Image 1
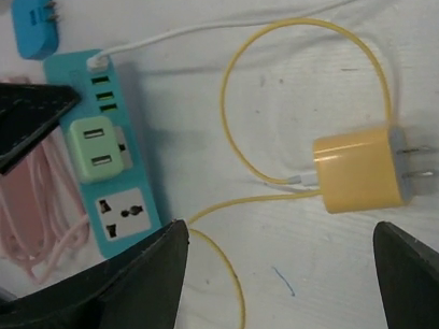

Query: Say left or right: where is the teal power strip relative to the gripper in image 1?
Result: Left
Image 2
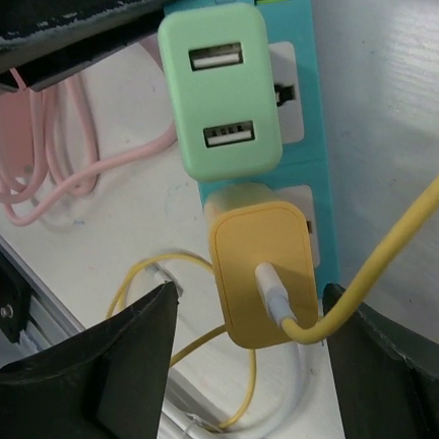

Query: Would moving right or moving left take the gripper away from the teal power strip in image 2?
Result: Left
